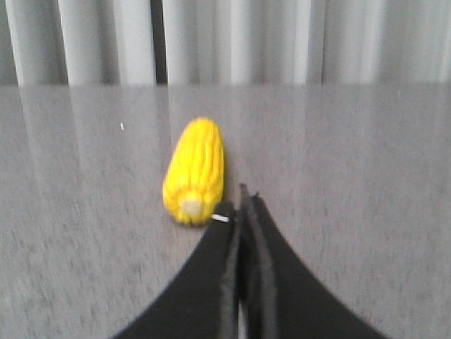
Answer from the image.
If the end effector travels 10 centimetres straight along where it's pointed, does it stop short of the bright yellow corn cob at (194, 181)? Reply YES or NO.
YES
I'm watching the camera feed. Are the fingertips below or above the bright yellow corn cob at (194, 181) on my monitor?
below
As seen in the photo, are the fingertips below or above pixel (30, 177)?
below
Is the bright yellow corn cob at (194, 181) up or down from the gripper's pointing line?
down
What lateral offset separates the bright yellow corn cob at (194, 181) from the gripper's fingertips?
3.7 centimetres left
